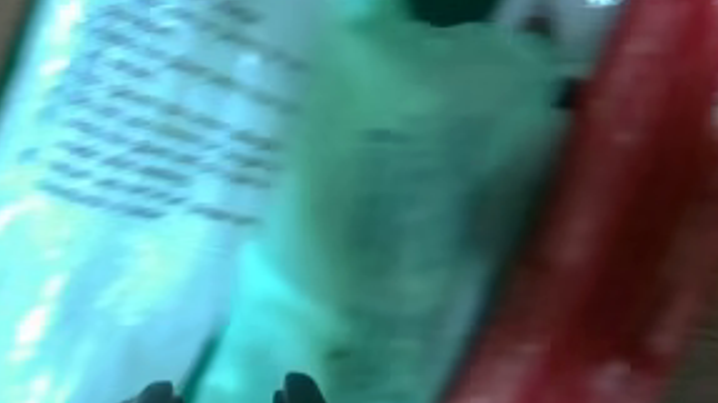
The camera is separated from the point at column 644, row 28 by 115 mm.
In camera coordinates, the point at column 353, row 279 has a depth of 114 mm.
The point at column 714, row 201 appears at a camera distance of 120 mm.
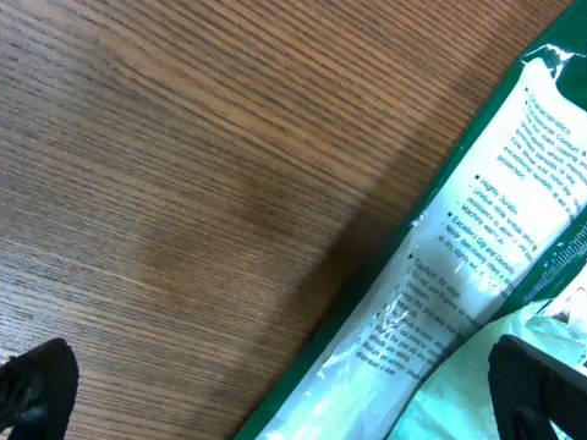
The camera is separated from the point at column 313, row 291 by 143 mm.
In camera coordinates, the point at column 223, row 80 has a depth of 123 mm.
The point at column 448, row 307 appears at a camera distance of 145 mm.
